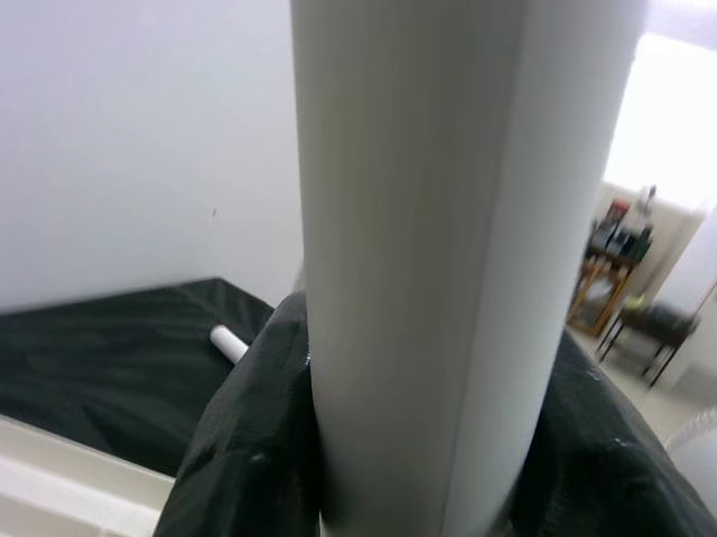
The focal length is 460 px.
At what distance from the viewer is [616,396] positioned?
0.062 m

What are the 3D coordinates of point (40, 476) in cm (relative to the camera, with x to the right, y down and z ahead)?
(-21.9, 14.1, 31.2)

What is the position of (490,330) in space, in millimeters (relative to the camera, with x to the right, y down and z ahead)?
(16, 8, 60)

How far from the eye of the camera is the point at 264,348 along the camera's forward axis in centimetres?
6.6

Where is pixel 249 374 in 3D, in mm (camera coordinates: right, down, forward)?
(-16, 14, 63)

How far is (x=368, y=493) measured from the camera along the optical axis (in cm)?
6.1

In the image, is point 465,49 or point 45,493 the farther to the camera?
point 45,493

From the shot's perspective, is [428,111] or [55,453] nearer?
[428,111]

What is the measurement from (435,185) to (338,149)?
12 mm

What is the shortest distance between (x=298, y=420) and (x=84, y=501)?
1.093 ft

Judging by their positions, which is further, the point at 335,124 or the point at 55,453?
the point at 55,453

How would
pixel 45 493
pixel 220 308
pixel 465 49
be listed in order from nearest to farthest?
pixel 465 49, pixel 45 493, pixel 220 308

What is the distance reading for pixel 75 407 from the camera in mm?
405

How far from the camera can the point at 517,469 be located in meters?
0.061

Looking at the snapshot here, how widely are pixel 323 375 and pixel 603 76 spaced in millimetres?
47

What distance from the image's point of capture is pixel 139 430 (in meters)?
0.409

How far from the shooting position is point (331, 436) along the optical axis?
0.061m

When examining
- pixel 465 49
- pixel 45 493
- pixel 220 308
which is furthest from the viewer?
pixel 220 308

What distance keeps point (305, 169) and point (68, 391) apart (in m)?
0.462

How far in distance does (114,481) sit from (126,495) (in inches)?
0.59

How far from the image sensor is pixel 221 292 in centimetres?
74.0

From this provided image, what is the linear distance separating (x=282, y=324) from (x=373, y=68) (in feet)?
0.127

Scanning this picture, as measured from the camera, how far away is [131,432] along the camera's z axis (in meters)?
0.402
